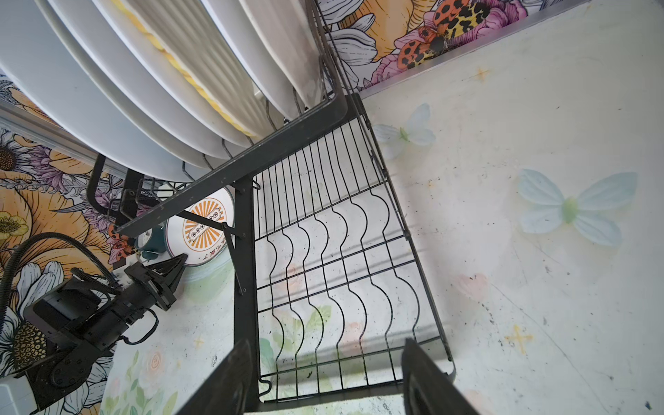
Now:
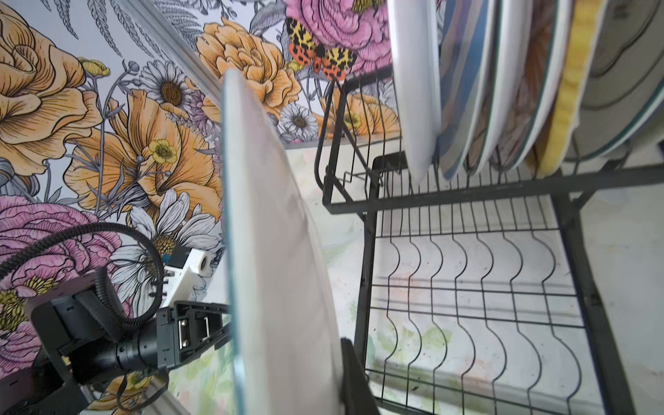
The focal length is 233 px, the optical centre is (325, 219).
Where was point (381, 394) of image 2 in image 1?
[276, 395]
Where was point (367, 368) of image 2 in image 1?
[265, 374]
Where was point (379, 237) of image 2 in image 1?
[258, 239]
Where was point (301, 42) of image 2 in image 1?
hidden
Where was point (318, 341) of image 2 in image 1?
moved
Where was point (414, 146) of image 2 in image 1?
[104, 146]
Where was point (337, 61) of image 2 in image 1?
hidden
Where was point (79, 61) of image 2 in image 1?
out of view
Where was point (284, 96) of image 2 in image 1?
hidden
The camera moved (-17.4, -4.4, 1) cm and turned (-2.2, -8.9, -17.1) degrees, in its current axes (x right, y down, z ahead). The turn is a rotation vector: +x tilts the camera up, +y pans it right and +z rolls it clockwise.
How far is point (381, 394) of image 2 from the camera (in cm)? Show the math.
Same point in image 1: (276, 395)
Lens distortion: small, but non-square pixels can throw off triangulation
Estimated depth ~ 36.8 cm
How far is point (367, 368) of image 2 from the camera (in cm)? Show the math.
Same point in image 1: (265, 374)
Lens distortion: small, but non-square pixels can throw off triangulation
Estimated depth ~ 39.3 cm
